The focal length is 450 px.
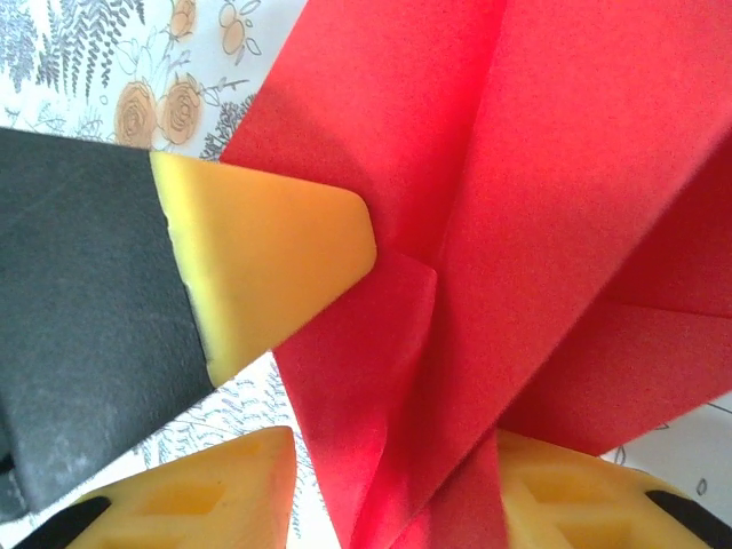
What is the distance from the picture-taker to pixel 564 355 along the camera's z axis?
9.9 centimetres

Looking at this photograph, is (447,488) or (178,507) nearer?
(178,507)

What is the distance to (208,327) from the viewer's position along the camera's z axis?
6.4cm

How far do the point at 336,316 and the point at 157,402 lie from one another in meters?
0.045

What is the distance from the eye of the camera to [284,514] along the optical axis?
83 mm

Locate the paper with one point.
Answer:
(549, 195)

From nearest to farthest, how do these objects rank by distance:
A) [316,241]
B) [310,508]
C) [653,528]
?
[653,528] → [316,241] → [310,508]

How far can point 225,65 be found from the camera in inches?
6.74

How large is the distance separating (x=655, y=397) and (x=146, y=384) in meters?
0.097

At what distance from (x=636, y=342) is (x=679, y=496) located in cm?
3.8

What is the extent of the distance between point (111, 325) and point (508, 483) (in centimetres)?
6.2

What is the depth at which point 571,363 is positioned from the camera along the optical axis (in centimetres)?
9.9

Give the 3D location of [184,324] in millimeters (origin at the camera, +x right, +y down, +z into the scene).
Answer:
(-26, 7, 64)

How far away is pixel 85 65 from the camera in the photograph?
0.805 ft

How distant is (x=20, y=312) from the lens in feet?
0.202

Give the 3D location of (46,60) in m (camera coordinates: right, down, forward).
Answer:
(-0.204, -0.135, 0.279)

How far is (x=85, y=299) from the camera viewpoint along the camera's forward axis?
0.062m
